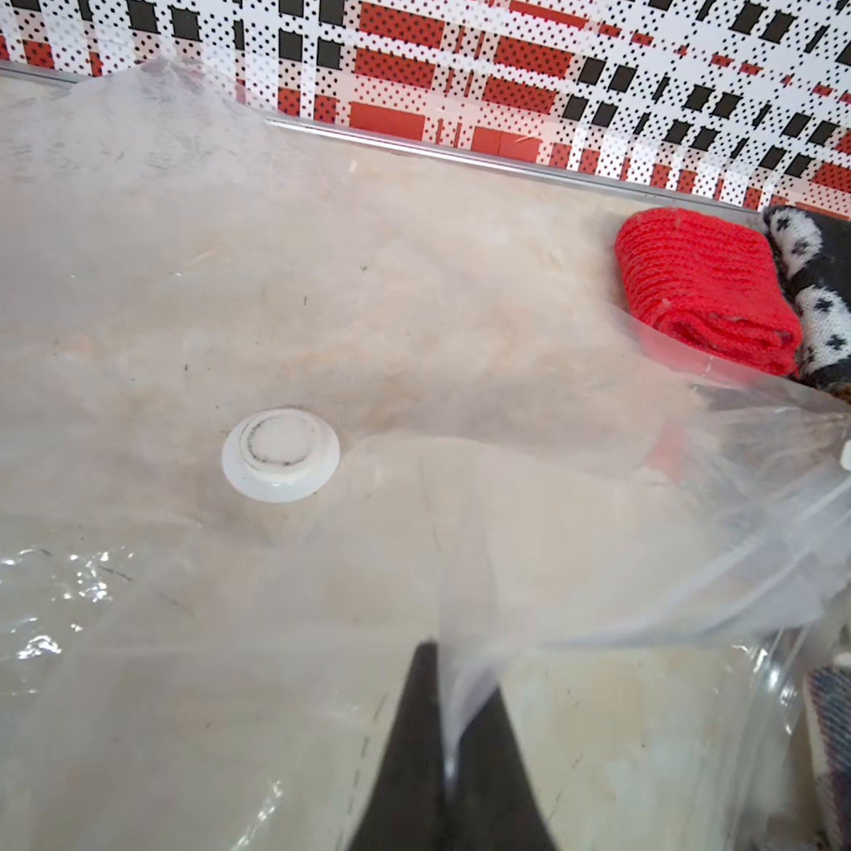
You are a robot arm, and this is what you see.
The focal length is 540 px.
Could you tell me the width of the round white valve cap located at [280, 447]? Roughly is fine. Reply in plain English. The round white valve cap located at [280, 447] measures 6 centimetres across.
